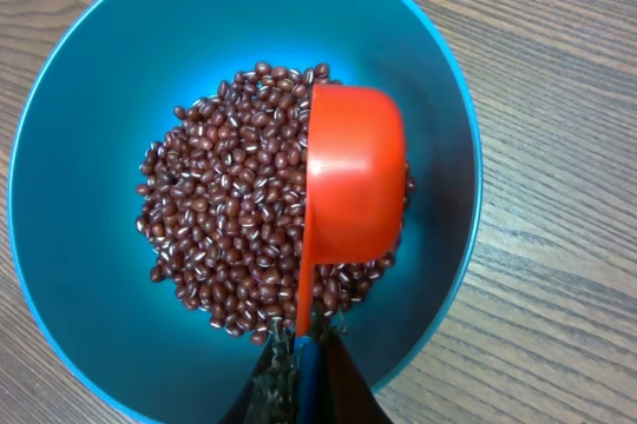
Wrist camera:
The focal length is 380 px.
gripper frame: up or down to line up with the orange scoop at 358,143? up
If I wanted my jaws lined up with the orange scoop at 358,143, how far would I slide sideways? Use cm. right by 1.2 centimeters
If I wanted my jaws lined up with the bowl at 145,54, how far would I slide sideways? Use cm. left by 7.4 centimeters
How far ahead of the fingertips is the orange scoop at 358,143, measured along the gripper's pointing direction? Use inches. about 1.4 inches
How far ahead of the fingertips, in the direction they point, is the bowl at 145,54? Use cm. about 10.5 centimeters
